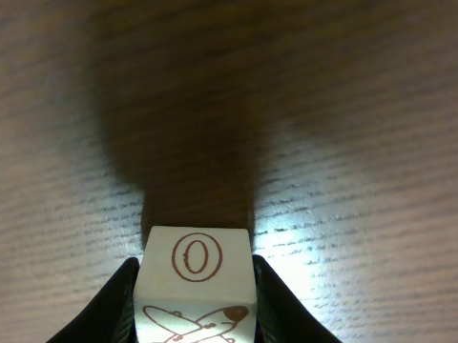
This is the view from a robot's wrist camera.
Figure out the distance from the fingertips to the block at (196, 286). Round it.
It measures 2 centimetres.
